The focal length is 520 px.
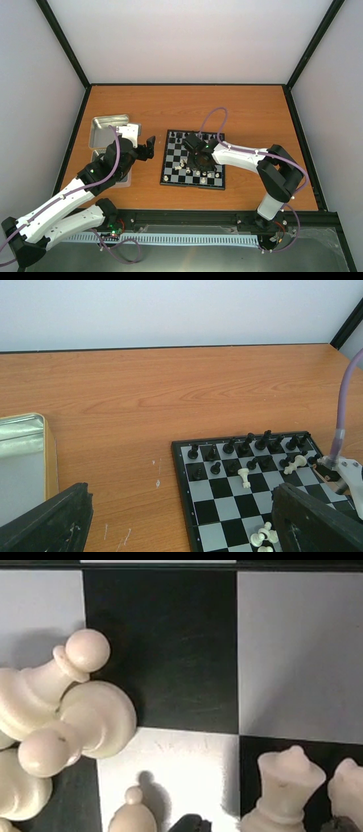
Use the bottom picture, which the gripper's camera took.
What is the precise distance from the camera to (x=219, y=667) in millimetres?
99

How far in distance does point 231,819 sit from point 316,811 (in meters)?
0.018

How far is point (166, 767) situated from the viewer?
0.110 meters

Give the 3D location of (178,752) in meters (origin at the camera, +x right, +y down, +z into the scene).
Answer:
(0.000, 0.011, 0.108)

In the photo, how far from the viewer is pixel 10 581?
111 millimetres

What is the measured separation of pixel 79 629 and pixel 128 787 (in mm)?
35

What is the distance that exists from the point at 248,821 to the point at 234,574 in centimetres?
4.6

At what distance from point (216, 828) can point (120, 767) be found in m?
0.024

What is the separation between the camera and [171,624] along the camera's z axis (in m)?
0.100

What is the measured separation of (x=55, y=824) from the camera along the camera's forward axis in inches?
4.90

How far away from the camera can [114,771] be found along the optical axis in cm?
11.5

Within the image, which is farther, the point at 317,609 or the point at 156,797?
the point at 156,797

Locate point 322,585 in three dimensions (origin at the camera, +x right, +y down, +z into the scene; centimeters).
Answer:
(2.5, -1.9, 8.8)

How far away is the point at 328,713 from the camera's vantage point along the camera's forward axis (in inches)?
3.70

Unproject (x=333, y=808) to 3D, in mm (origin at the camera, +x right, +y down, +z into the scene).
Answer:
(28, 21, 92)

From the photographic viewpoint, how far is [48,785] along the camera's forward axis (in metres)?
0.119

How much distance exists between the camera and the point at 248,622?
3.72 inches

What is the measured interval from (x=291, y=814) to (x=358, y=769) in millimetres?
15
